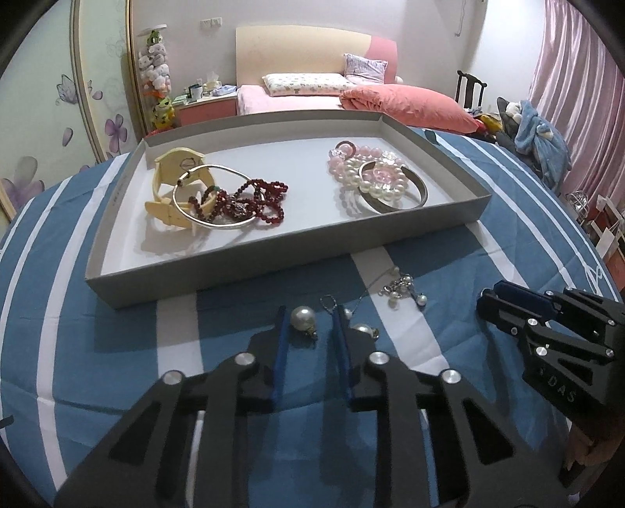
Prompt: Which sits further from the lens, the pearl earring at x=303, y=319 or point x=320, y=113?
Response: point x=320, y=113

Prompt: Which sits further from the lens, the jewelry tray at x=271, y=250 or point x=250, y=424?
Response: the jewelry tray at x=271, y=250

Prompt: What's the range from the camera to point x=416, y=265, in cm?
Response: about 16 centimetres

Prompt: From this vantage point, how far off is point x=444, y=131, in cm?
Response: about 103 centimetres

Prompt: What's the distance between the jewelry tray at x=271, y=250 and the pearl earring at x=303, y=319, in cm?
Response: about 4 centimetres

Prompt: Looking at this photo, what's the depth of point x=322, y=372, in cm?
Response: about 11 centimetres

